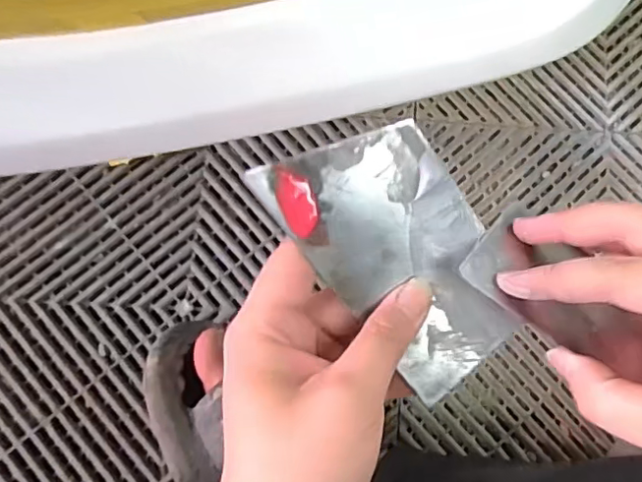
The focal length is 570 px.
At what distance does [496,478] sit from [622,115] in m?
0.386

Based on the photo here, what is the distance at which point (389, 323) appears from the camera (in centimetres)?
25.1

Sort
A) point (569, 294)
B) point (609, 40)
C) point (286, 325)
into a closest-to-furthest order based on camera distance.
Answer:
point (569, 294), point (286, 325), point (609, 40)

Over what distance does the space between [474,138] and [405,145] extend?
1.117 feet

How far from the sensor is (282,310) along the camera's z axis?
25.8 centimetres

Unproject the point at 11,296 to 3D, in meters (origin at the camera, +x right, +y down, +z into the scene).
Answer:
(-0.268, 0.050, 0.582)

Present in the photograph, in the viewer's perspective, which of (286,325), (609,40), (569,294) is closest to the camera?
(569,294)

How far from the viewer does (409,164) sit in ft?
0.842

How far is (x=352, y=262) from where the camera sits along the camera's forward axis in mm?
262

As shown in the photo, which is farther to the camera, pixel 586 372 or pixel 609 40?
pixel 609 40

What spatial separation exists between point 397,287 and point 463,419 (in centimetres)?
30.3

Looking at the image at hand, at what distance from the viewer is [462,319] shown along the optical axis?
0.268 m

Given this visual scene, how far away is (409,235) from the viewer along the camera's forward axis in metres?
0.263

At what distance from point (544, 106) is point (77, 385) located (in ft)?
1.688

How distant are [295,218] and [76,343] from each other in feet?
1.283

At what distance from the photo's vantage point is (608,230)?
243 mm

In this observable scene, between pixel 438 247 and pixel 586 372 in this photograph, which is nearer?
pixel 586 372

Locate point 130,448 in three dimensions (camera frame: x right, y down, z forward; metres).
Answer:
(-0.160, 0.182, 0.549)

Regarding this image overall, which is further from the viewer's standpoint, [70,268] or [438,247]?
[70,268]

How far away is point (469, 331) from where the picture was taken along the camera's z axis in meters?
0.268

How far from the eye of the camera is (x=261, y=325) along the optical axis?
0.831 feet

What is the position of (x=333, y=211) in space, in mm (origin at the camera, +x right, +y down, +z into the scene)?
(7, -13, 254)

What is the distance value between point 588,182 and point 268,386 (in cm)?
43.6
